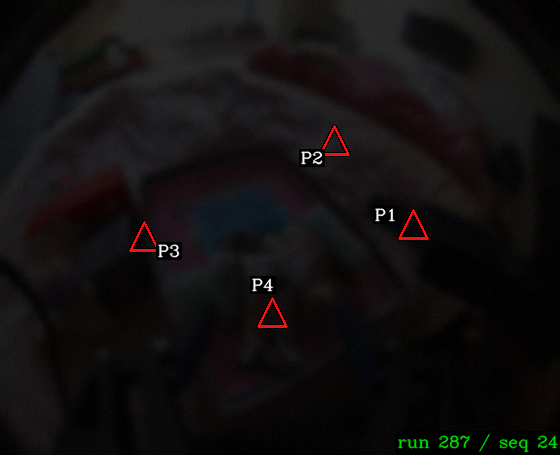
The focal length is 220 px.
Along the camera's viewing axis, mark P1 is 9.6 cm out.
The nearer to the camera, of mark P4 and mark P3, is mark P4.
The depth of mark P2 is 41.7 cm.
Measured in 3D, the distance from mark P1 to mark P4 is 12.3 cm.
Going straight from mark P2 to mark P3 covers 40.7 cm.
